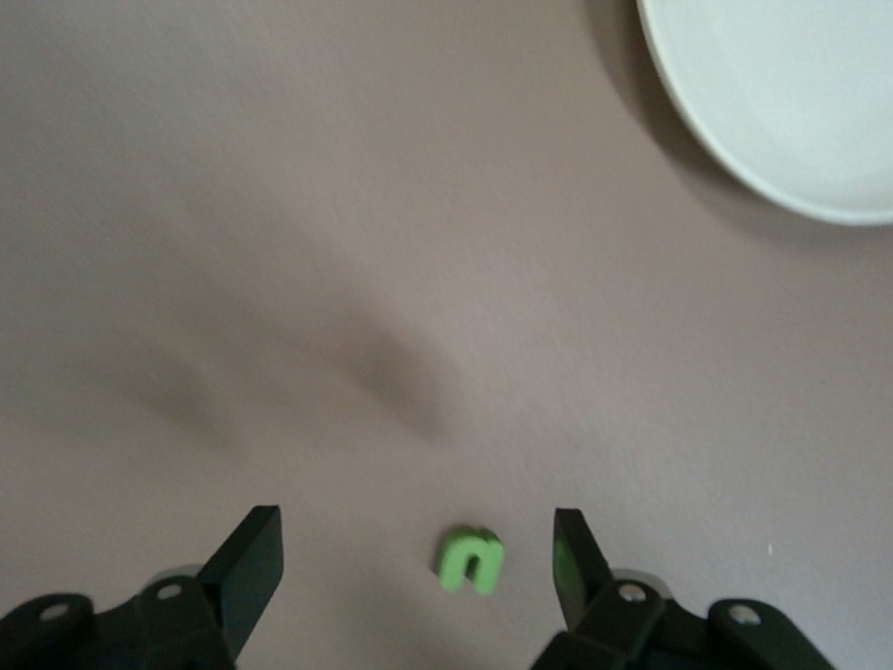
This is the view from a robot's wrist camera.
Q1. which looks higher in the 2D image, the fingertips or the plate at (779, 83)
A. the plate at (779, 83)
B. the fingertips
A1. A

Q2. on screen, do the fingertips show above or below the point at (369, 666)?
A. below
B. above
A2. B

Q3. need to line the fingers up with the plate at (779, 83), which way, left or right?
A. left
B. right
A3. B

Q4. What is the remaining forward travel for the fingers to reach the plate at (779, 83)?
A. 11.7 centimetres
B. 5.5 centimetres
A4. B

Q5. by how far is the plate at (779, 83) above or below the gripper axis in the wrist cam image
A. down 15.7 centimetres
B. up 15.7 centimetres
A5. B

